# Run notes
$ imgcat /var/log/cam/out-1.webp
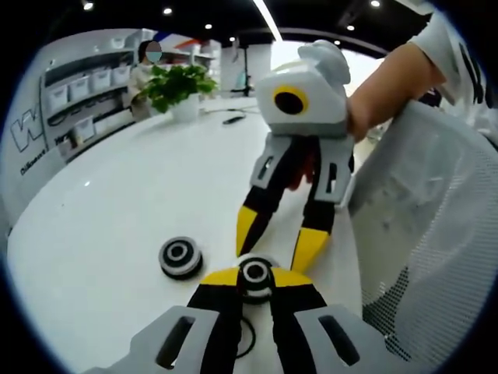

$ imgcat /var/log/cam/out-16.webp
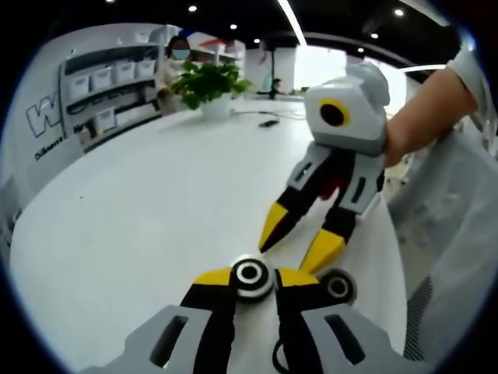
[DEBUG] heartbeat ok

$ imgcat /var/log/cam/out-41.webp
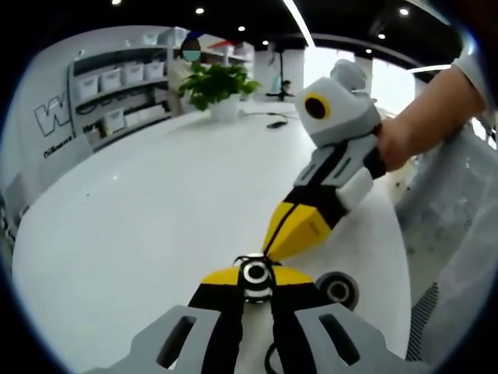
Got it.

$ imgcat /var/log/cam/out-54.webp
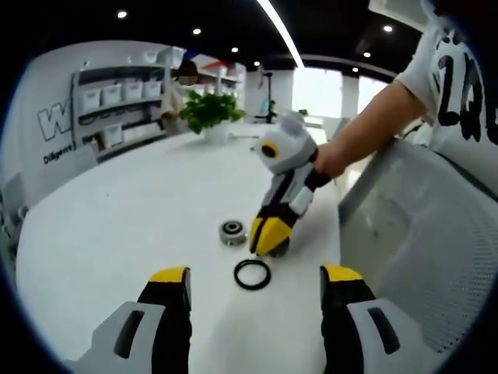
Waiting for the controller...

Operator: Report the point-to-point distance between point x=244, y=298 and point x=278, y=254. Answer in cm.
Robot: 8.1
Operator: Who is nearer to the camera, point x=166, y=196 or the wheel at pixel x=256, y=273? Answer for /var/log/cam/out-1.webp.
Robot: wheel at pixel x=256, y=273
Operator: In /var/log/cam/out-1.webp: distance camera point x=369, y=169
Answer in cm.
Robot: 20.6
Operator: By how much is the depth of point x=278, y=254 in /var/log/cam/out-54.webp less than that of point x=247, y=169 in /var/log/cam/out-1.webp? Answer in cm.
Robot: 7.6
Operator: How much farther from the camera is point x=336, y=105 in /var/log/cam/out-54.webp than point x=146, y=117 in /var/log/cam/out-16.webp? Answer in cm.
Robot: 218.0
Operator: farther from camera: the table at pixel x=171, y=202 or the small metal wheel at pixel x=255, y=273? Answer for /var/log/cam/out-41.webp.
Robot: table
